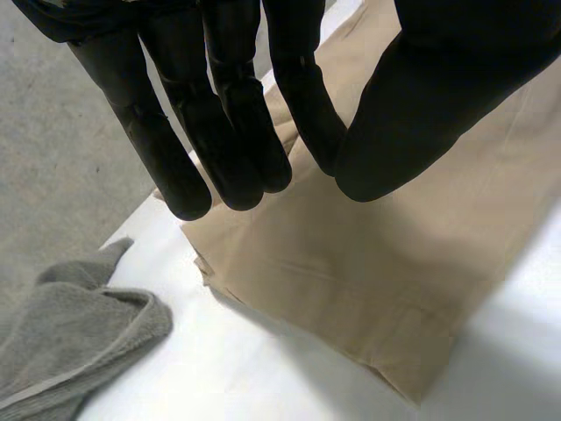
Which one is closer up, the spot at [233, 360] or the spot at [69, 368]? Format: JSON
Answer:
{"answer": "spot at [233, 360]"}
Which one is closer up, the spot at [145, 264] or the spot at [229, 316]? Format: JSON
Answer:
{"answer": "spot at [229, 316]"}
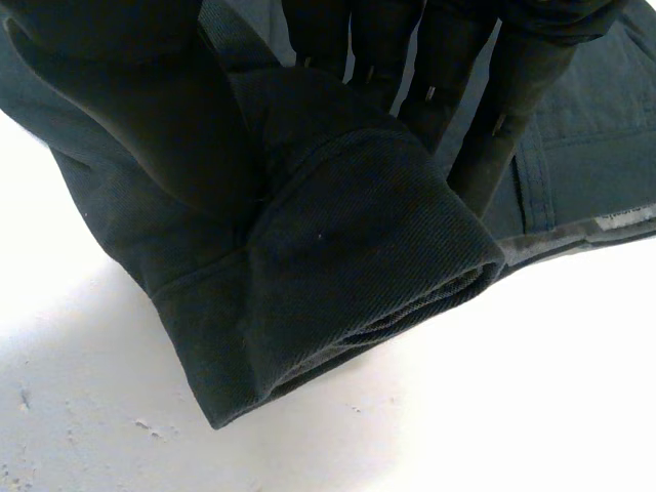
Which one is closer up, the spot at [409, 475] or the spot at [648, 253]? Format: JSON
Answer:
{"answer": "spot at [409, 475]"}
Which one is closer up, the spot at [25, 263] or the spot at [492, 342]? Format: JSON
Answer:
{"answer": "spot at [25, 263]"}
